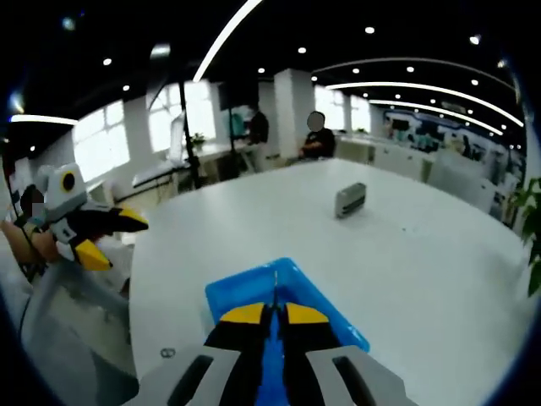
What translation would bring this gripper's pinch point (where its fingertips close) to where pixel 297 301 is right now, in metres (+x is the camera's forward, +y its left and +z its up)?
(0.105, -0.030, -0.059)

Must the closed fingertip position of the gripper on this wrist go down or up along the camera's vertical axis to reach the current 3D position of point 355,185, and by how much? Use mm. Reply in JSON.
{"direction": "up", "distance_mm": 142}

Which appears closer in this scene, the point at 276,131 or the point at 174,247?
the point at 174,247

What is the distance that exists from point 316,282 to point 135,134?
4224 millimetres

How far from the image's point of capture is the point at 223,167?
253.4cm

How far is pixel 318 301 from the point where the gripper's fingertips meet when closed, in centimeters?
8.3

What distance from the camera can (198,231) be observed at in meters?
0.42

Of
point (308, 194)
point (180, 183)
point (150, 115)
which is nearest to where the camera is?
point (308, 194)

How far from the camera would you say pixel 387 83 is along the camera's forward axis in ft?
9.24

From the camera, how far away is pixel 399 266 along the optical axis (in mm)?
263

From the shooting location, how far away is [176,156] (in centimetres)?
72.8

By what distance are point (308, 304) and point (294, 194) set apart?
1.385 feet

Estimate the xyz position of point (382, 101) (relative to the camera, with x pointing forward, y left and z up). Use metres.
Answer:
(4.486, -3.844, 3.997)

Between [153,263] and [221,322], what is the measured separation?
1.112ft

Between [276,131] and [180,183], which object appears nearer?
[180,183]

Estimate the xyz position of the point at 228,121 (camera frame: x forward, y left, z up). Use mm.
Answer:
(1694, 478, 1011)

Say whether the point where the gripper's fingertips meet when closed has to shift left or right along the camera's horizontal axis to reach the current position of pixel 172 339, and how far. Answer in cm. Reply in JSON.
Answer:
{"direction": "left", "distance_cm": 14.4}

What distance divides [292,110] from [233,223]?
368.1 cm

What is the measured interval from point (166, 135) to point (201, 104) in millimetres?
1040

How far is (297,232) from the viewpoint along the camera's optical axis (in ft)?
1.29

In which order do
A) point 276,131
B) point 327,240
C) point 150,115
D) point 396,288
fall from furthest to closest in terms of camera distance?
point 276,131 → point 150,115 → point 327,240 → point 396,288

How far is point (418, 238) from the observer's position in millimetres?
321

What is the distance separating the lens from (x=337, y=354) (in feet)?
0.16

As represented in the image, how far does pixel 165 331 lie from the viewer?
7.19 inches

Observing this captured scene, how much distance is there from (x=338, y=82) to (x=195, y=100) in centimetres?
393.3

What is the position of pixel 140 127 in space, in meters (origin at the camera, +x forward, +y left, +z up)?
(2.668, 2.793, 1.862)

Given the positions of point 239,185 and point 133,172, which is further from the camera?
point 133,172
